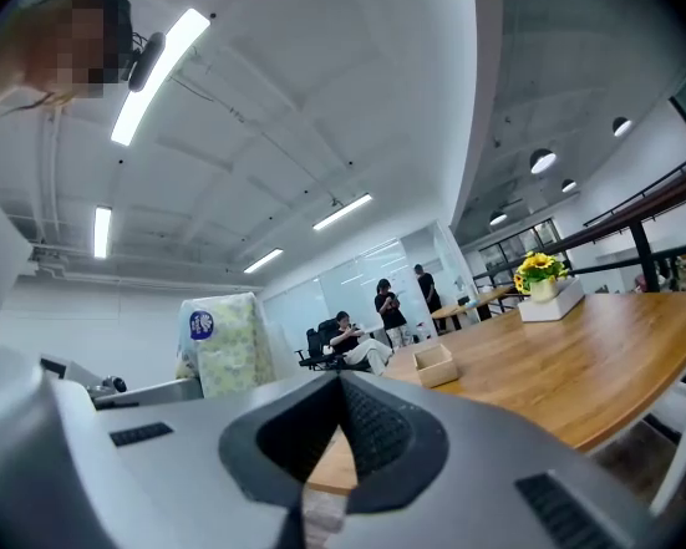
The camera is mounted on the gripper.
Judging by eye, the surface at column 476, row 325 is 3 feet from the camera.
The camera sees the surface at column 498, row 173 at a depth of 14 feet.
From the viewpoint of this photo, the surface at column 484, row 257 is 18 feet away.
Between the surface at column 247, row 247 and the surface at column 222, row 142, the one more in the foreground is the surface at column 222, row 142.
